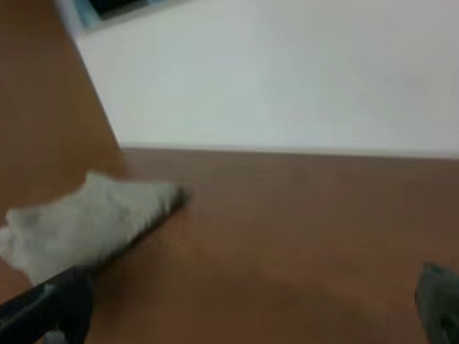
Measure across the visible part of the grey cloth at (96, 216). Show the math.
Real span ~ 30.4 cm
Edge pixels: (4, 260), (167, 183)
Span in the image = sqrt((167 - 4)**2 + (260 - 183)**2) = 180 px
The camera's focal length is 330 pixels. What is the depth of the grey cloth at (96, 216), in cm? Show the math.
Distance = focal length * real span / span in the image = 330 * 30.4 / 180 = 55.7 cm
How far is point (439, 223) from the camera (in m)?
0.418
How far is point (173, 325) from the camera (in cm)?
37.0
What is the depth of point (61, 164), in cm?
98.1
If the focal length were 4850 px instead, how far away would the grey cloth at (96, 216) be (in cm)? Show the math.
Distance = focal length * real span / span in the image = 4850 * 30.4 / 180 = 819.1 cm
